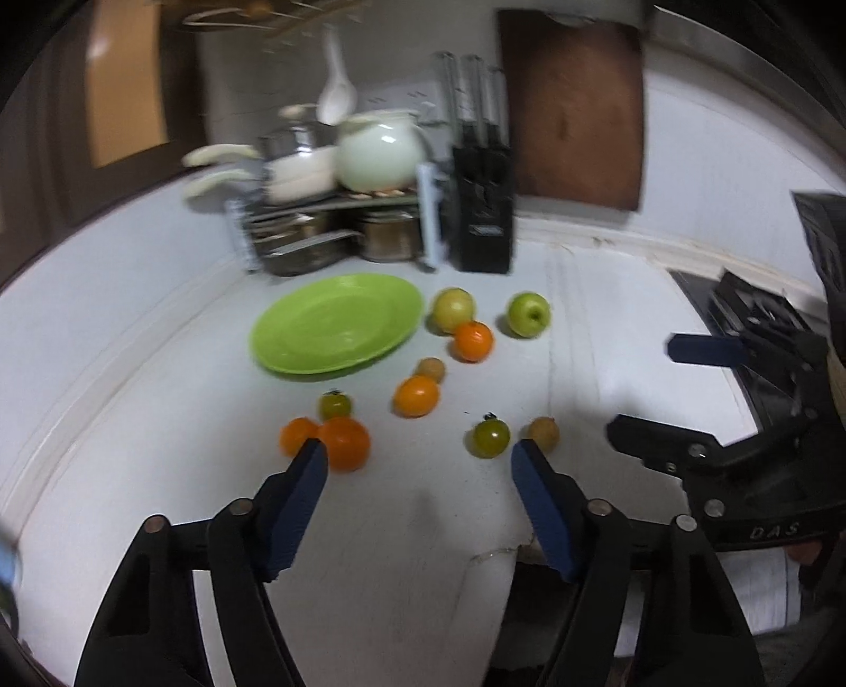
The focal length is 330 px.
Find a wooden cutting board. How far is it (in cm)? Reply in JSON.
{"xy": [574, 106], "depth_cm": 38.7}
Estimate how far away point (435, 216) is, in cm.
43.9
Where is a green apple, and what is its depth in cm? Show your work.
Location: (527, 313)
Endpoints: (528, 291), (528, 339)
Span in pixels = 339 - 291 = 48 px
Physical span ≈ 5.0 cm
Distance from the camera = focal length × physical span / span in pixels = 330 × 5.0 / 48 = 34.4 cm
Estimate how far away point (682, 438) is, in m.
0.091
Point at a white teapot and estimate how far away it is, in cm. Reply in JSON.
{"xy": [378, 154], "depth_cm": 39.1}
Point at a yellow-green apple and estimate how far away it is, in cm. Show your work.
Location: (453, 309)
Endpoints: (435, 326), (468, 293)
Span in pixels = √((468 - 435)² + (326 - 293)²) = 47 px
Physical span ≈ 5.1 cm
Distance from the camera = focal length × physical span / span in pixels = 330 × 5.1 / 47 = 35.8 cm
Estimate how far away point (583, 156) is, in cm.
44.1
